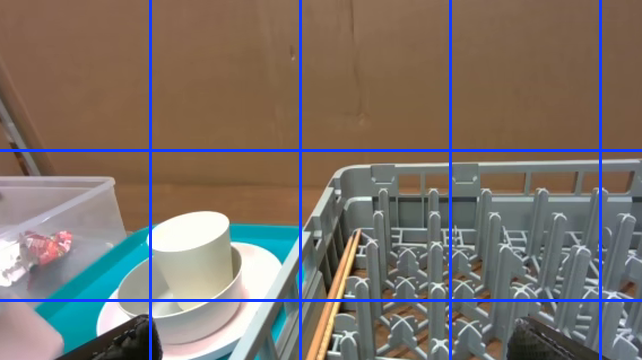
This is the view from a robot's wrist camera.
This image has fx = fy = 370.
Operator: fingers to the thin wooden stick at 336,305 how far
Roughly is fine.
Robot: 10 inches.
